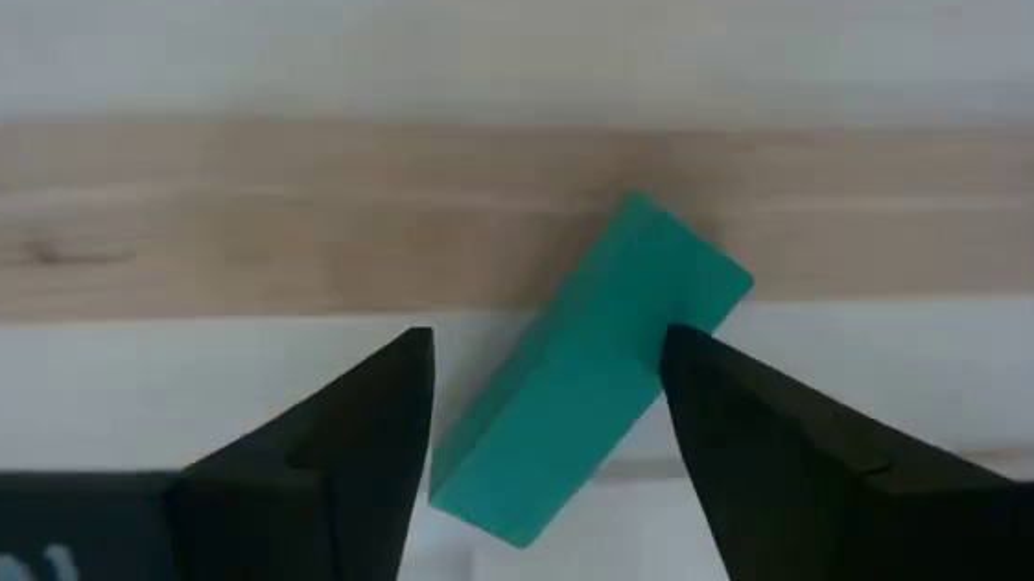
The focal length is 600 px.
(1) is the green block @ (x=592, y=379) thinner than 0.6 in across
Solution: nope
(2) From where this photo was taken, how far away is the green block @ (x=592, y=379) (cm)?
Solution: 11.0 cm
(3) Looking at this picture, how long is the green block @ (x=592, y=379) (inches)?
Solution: 2.8 in
